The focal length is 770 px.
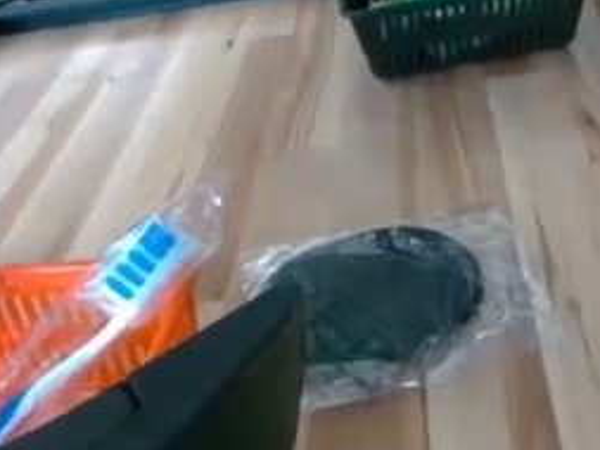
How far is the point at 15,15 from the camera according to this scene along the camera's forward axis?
695mm

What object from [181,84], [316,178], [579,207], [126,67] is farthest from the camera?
[126,67]

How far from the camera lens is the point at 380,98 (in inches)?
18.48

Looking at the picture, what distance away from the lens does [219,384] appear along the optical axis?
0.08m

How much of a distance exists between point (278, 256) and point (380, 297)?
0.246 ft

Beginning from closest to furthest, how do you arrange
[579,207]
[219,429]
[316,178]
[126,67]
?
[219,429] → [579,207] → [316,178] → [126,67]

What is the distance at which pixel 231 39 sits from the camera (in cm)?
59.6

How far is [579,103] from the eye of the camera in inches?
16.39

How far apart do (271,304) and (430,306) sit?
0.694 feet

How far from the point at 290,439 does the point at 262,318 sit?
17mm

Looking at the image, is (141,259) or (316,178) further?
(316,178)

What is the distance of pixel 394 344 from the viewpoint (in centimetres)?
29.6

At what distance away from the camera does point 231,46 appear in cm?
58.3

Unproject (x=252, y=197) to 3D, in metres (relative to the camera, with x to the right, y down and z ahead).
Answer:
(-0.023, -0.015, 0.413)

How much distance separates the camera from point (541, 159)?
1.250 ft

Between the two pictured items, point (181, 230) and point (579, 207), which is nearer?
point (181, 230)

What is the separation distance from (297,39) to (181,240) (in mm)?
333

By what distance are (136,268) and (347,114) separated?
22.7 cm

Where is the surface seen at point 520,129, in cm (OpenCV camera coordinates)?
(12.1, -5.3, 40.8)

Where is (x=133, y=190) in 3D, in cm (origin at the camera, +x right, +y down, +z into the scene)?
(-9.1, -2.0, 44.7)

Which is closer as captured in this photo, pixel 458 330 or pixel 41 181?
pixel 458 330

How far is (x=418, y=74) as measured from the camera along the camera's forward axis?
0.48 m

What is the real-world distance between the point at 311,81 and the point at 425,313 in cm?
24.6
